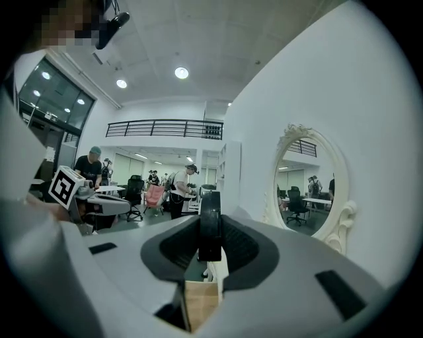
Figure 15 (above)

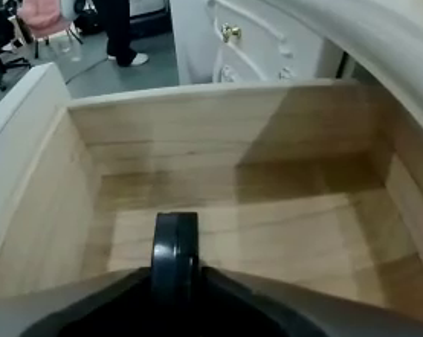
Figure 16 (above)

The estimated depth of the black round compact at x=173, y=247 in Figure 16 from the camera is 0.11 m.
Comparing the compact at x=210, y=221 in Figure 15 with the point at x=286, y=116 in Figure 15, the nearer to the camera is the compact at x=210, y=221 in Figure 15.
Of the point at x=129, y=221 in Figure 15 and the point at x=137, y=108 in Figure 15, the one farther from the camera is the point at x=137, y=108 in Figure 15.
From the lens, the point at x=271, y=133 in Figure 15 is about 0.77 m away.
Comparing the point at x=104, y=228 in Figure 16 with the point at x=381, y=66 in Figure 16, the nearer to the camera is the point at x=381, y=66 in Figure 16.
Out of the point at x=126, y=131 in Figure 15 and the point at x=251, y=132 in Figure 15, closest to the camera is the point at x=251, y=132 in Figure 15.
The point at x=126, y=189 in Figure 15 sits 2.34 m from the camera.
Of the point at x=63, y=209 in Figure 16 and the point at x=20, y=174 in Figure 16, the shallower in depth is the point at x=20, y=174 in Figure 16.
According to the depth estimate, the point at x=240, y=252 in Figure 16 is 0.15 m from the camera.
